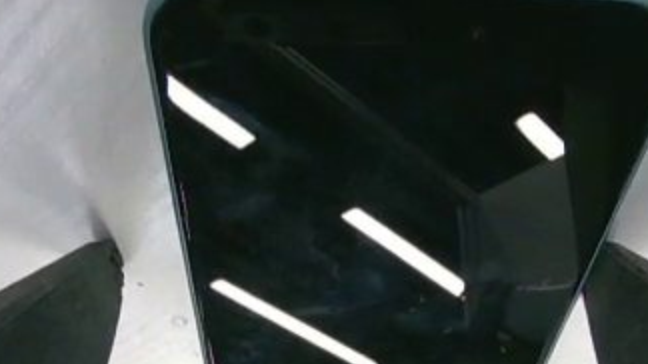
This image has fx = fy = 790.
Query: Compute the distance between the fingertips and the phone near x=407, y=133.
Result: Approx. 41 millimeters.
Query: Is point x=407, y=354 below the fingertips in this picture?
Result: Yes.
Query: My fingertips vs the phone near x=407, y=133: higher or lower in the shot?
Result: Lower.
